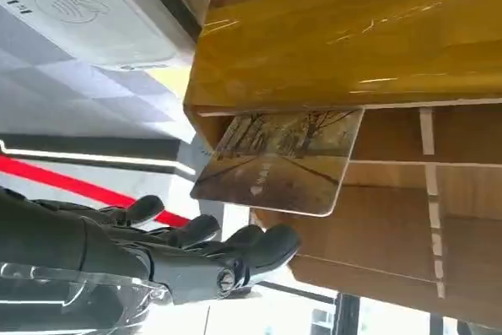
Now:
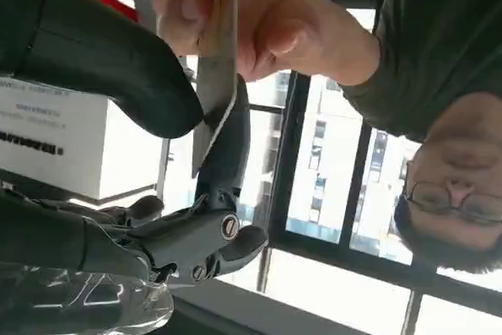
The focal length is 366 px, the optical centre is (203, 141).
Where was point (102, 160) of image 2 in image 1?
out of view
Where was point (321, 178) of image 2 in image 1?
out of view
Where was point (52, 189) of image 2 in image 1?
out of view
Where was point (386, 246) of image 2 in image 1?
out of view
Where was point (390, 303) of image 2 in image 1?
out of view
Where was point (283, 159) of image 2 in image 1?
out of view
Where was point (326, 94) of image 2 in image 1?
hidden
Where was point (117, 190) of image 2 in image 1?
out of view
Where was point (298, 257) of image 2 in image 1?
out of view
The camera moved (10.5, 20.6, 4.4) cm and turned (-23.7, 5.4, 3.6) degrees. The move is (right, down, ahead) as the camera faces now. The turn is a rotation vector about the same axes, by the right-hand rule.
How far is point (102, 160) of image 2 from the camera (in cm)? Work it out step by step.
In image 1: out of view, so can't triangulate
Depth by eye ≈ 306.3 cm
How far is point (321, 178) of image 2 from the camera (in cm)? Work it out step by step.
In image 1: out of view, so can't triangulate
Depth by eye ≈ 338.3 cm
